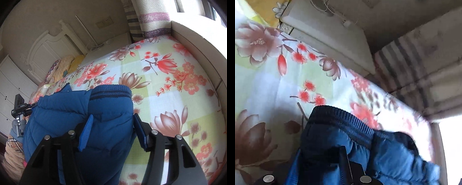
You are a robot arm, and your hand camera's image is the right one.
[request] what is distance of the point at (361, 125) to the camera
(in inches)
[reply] About 6.0 in
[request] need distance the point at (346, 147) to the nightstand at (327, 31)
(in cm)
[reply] About 57.1 cm
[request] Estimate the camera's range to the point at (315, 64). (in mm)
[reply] About 217 mm
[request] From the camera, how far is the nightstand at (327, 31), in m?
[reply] About 0.598 m
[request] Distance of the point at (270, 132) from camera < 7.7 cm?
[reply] No
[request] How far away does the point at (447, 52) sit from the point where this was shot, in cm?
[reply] About 66.6 cm
